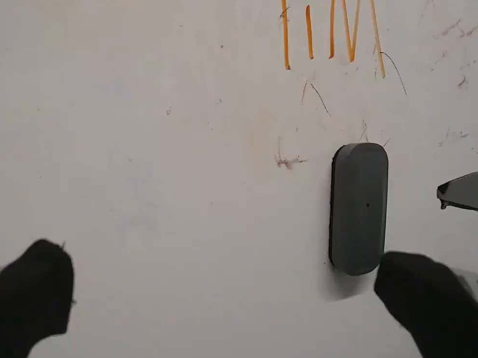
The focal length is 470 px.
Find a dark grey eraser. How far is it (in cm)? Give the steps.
Location: (358, 173)
Opposite edges: (355, 275), (361, 142)
Apparent size = sqrt((361 - 355)^2 + (275 - 142)^2) = 133 px
Real size: about 12.5 cm
Distance from the camera = focal length * real size / apparent size = 470 * 12.5 / 133 = 44.2 cm
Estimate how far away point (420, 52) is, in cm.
50.2
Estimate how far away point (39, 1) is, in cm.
30.3
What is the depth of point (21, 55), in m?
0.299
